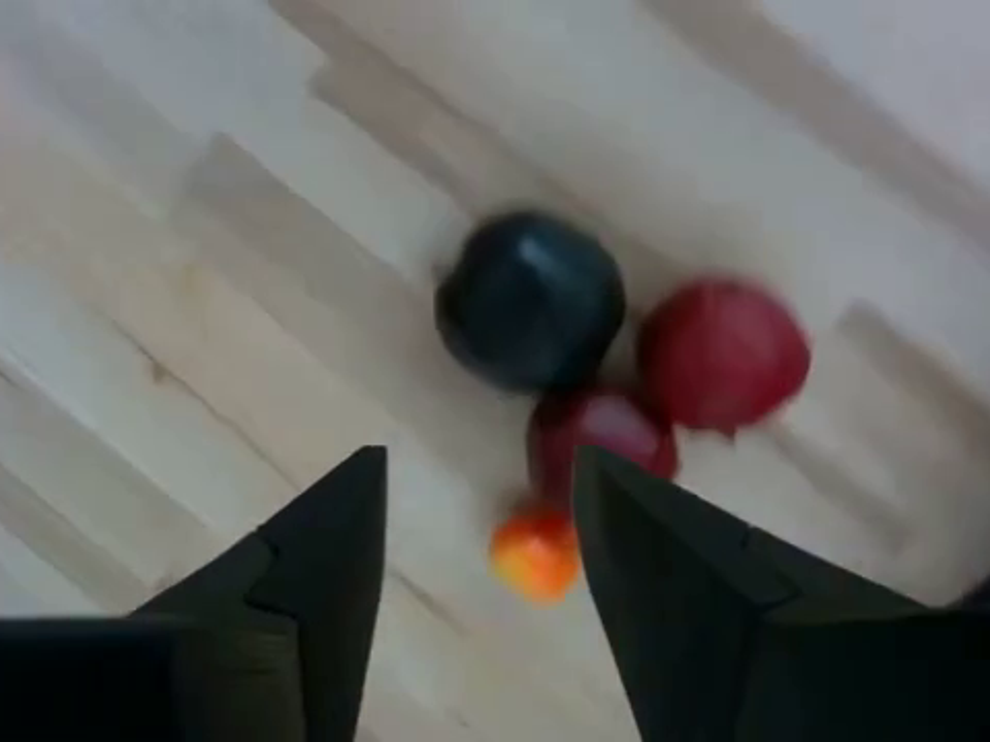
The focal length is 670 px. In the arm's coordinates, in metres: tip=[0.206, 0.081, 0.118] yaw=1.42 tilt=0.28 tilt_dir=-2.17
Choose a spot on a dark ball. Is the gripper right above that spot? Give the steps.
Dark ball: pixel (526, 304)
Going straight down, the gripper lands at: (543, 360)
Offset right in the picture ≈ -0.006 m
Offset up in the picture ≈ 0.016 m
Picture right, in the arm's axes = (cos(yaw), sin(yaw)) = (cos(1.42), sin(1.42)) = (0.150, 0.989)
Picture up, in the arm's axes = (-sin(yaw), cos(yaw)) = (-0.989, 0.150)
Move = offset right · picture right + offset up · picture up = -0.006 · (0.150, 0.989) + 0.016 · (-0.989, 0.150) = (-0.017, -0.004) m
New position = tip + move = (0.206, 0.081) + (-0.017, -0.004) = (0.189, 0.077) m
Distance to move = √((-0.017)² + (-0.004)²) = 0.017 m
Lined up (within 0.02 m)? 0.017 < 0.02, so yes
